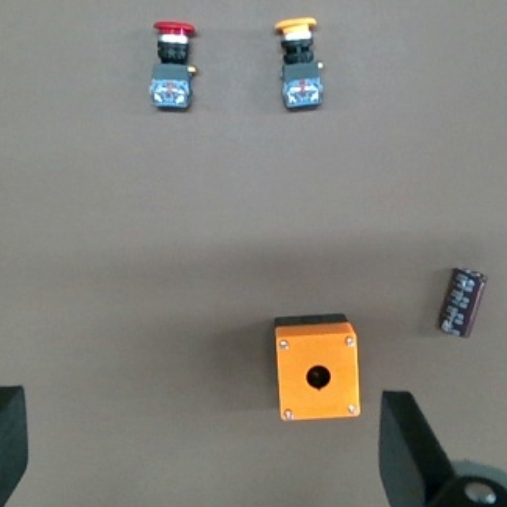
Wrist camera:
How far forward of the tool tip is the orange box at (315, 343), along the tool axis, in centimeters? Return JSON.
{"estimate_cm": 36.1}
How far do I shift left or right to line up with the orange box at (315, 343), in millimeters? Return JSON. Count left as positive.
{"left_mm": -74}
